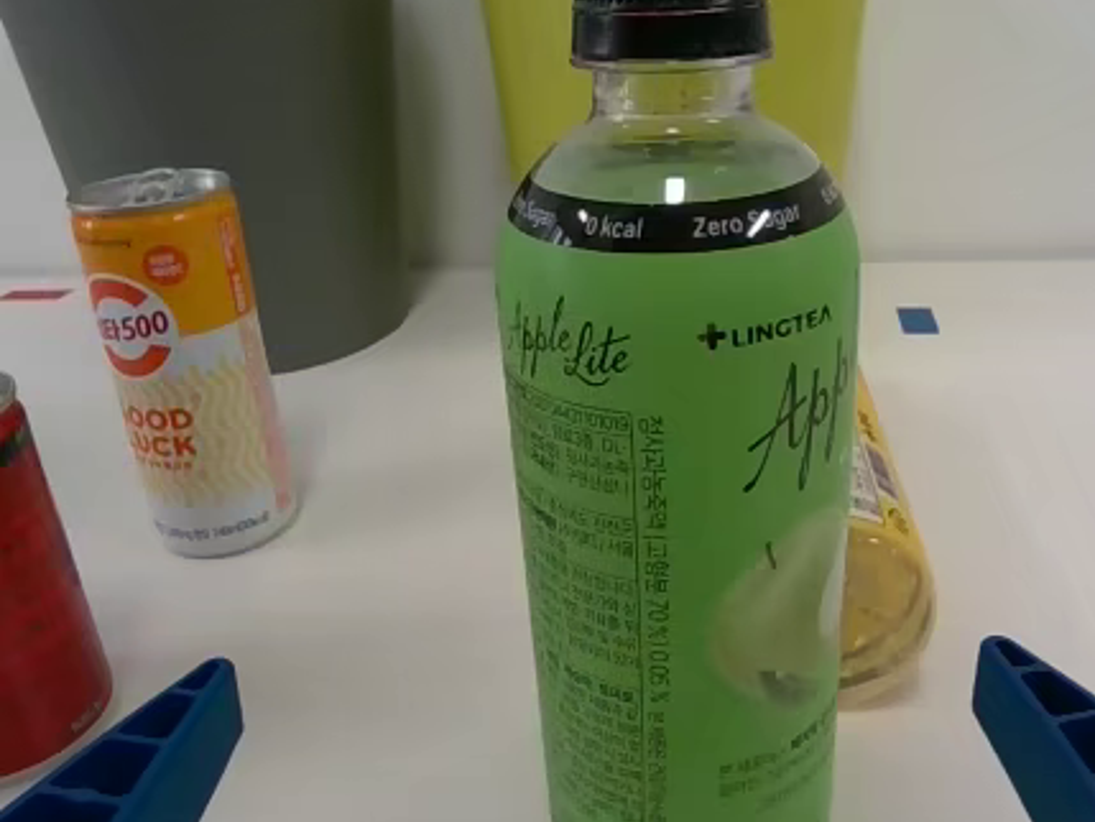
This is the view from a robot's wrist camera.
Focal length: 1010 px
For someone facing the camera, would it be right to tell them the red can located at (52, 667) is on their right compared to the green plastic bottle located at (677, 315)?
Answer: yes
Which way does the gray bin located at (269, 42) travel if it's shoved outward, away from the photo's middle, left or right?
Answer: left
In Hebrew reading order, which of the green plastic bottle located at (677, 315) or the orange-and-white can located at (172, 297) would be read first?
Answer: the green plastic bottle
The arm sets a ruler down so it separates the orange-and-white can located at (172, 297) from the yellow plastic bottle located at (892, 598). Which side of the ruler is the orange-and-white can located at (172, 297) on in the image, left or right?
Answer: left
If one sentence says the red can located at (52, 667) is not left of centre and another says the red can located at (52, 667) is not right of centre, which sentence is correct, the second or the first?
Answer: the second
